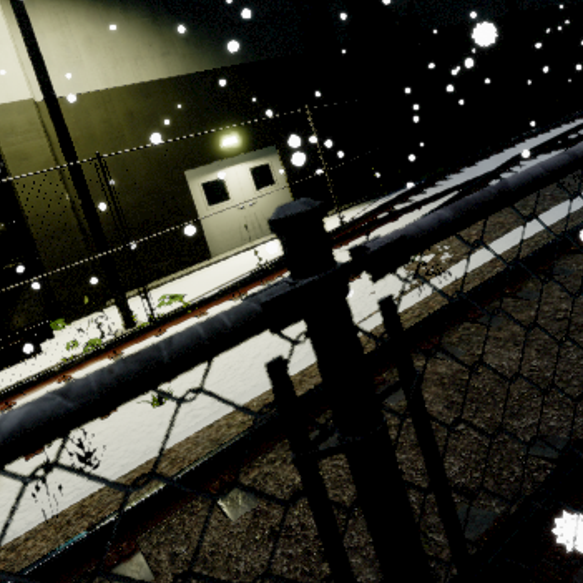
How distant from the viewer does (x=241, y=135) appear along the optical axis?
1481 cm

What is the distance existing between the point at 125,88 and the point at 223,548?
40.4 ft

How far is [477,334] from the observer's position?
4.98 meters

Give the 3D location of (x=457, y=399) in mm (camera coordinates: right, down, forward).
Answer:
(1244, 769, 4116)

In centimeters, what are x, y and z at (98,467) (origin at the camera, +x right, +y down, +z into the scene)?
(-168, 149, 513)

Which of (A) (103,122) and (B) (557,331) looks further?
(A) (103,122)

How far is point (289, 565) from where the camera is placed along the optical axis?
10.5 ft

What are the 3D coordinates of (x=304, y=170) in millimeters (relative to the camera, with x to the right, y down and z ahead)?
(407, -3787, 15966)

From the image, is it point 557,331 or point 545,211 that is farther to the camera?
point 545,211

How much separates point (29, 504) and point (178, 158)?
1051 cm

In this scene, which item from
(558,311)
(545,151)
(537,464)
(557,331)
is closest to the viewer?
(537,464)

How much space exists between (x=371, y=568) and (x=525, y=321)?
2.85 metres

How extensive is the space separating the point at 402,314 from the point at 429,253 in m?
2.14

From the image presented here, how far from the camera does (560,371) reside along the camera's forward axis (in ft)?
13.1

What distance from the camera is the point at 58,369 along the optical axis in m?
7.77

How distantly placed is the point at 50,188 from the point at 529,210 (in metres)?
10.1

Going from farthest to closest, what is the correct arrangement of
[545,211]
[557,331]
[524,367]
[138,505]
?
1. [545,211]
2. [557,331]
3. [524,367]
4. [138,505]

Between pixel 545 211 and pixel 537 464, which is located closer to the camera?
pixel 537 464

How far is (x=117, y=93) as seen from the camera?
13.0m

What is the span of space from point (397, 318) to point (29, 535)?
15.6 feet

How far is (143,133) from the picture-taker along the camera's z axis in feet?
44.1

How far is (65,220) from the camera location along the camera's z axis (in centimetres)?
1227

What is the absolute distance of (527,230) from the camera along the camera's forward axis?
815cm
